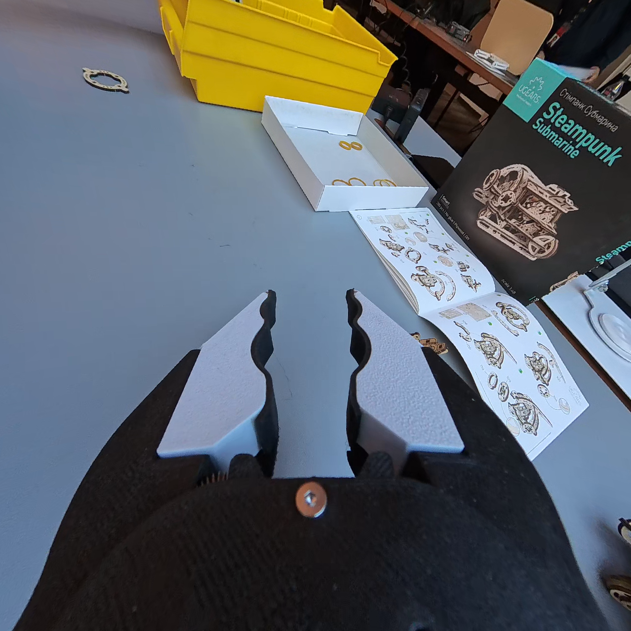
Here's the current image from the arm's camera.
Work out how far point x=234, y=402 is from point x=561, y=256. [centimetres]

roughly 36.6 cm

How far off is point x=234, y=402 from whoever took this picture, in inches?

roughly 2.9 in

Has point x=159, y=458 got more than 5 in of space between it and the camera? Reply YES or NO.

NO

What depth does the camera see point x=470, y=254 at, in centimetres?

roughly 34.3 cm

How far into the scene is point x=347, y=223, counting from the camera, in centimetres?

roughly 31.2 cm

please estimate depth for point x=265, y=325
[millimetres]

roughly 104 mm

